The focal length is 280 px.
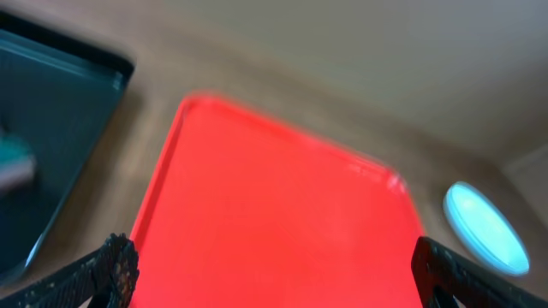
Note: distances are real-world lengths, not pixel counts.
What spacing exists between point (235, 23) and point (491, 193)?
76.5 cm

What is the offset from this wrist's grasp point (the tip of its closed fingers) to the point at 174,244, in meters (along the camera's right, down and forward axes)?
(-0.092, 0.049, 0.162)

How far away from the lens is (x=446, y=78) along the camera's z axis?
64.9cm

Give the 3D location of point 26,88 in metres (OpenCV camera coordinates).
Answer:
(-0.255, -0.068, 0.283)

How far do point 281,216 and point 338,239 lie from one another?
85 millimetres

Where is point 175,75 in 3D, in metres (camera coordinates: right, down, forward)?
(-0.147, -0.117, 0.411)

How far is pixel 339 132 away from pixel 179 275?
393 millimetres

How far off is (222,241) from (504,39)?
703 millimetres

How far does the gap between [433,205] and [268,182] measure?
0.368 m

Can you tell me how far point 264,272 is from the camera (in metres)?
0.282

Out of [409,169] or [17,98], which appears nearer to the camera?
[17,98]

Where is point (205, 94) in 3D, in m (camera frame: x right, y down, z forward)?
(-0.103, -0.090, 0.417)

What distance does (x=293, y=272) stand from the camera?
298mm

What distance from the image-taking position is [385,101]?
69.3 cm

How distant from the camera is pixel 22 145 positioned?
247mm

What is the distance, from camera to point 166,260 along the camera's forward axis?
0.803 feet

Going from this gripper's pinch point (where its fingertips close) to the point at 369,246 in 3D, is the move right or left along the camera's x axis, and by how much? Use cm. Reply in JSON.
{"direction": "right", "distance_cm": 13.1}

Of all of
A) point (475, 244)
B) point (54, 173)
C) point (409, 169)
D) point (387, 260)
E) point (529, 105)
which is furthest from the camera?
point (529, 105)

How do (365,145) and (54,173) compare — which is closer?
(54,173)

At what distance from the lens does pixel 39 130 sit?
10.32 inches

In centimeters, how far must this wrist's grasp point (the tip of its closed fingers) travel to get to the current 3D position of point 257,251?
21.0

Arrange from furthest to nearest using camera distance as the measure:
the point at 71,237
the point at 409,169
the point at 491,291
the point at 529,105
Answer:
1. the point at 529,105
2. the point at 409,169
3. the point at 71,237
4. the point at 491,291

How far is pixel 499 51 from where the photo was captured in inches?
23.72

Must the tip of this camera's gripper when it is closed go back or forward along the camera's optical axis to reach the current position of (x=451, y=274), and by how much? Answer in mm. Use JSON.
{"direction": "back", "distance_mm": 20}

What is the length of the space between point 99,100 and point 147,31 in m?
0.193

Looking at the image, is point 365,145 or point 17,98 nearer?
point 17,98

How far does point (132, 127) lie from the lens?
1.045 ft
